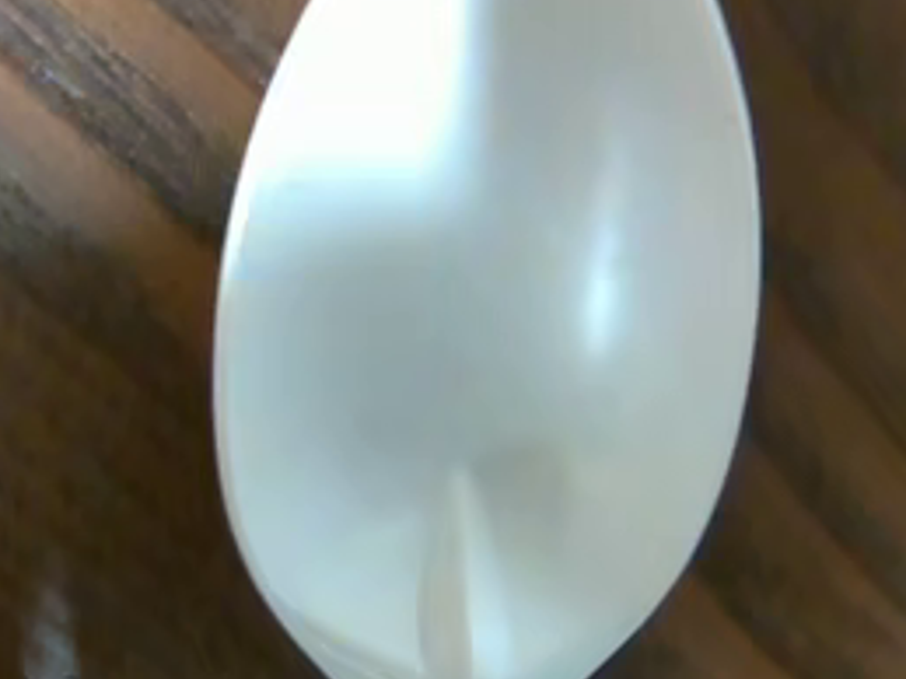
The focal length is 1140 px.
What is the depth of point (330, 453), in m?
0.08
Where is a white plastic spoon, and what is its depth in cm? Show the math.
Position in the image: (491, 316)
Endpoints: (219, 450), (722, 472)
Apparent size = √((722 - 219)² + (472 - 450)²) = 503 px
True size ≈ 3.8 cm
Distance = focal length × true size / apparent size = 1140 × 3.8 / 503 = 8.6 cm
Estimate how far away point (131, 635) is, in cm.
9.3
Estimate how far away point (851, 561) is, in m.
0.10
